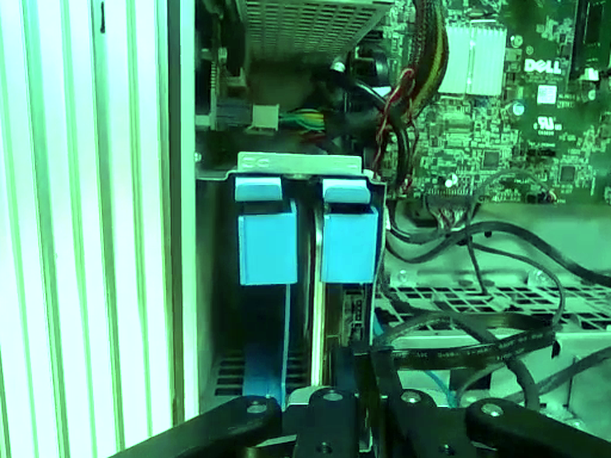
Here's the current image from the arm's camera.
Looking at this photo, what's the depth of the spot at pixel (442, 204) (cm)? About 31.5 cm
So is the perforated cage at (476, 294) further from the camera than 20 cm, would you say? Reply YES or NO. YES
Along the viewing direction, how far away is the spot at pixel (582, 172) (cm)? About 32.5 cm
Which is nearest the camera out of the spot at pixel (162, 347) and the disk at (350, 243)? The disk at (350, 243)
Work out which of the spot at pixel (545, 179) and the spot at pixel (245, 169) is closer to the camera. The spot at pixel (245, 169)
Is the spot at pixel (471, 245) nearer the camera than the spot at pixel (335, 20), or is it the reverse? The spot at pixel (335, 20)
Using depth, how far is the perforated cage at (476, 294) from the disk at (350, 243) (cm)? About 17.2 cm
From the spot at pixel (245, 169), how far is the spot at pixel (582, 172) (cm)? About 27.0 cm
